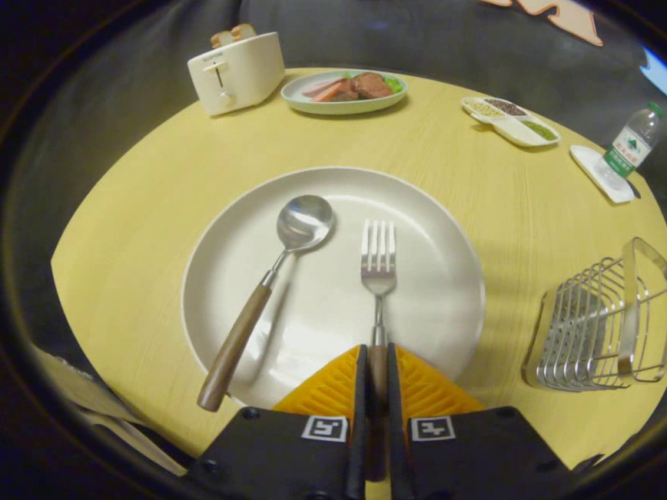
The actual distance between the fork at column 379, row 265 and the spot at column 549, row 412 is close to 206 millimeters.
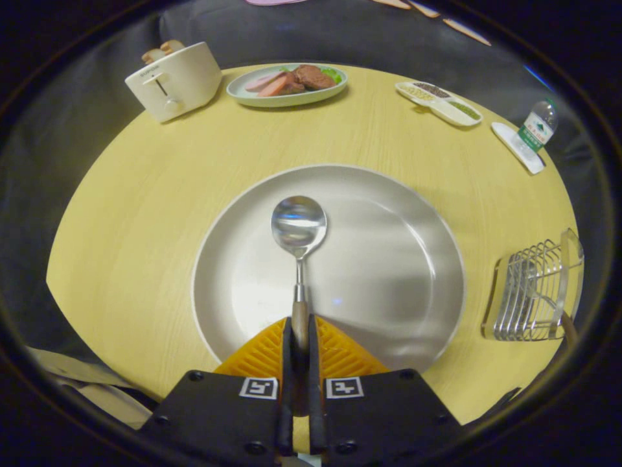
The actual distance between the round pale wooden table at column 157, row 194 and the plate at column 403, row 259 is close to 280 millimeters.
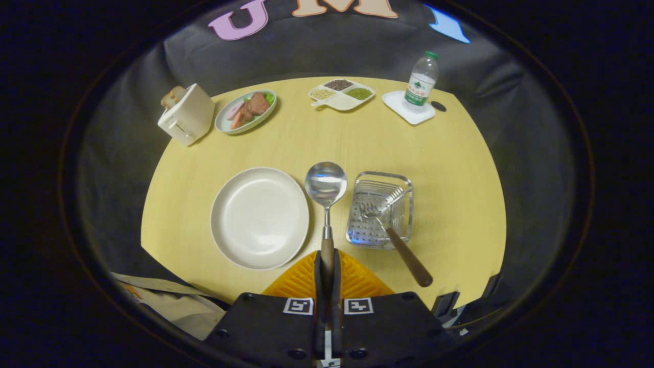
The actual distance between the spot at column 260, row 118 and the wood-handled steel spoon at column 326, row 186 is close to 343 millimeters.
